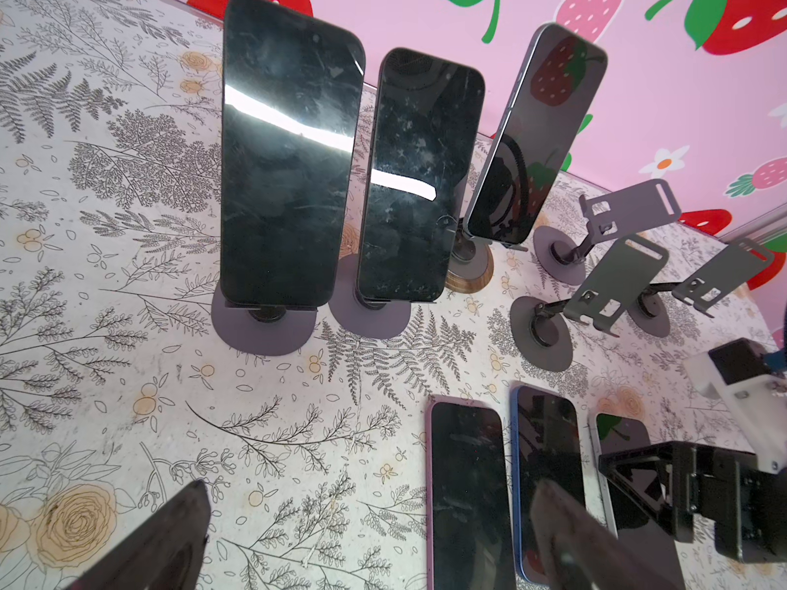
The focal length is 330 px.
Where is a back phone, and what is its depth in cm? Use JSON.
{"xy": [431, 93], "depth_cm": 20.6}
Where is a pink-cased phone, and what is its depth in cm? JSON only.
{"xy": [434, 398], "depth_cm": 29.5}
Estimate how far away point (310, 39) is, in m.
0.167
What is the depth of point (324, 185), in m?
0.196
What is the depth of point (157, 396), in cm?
22.6
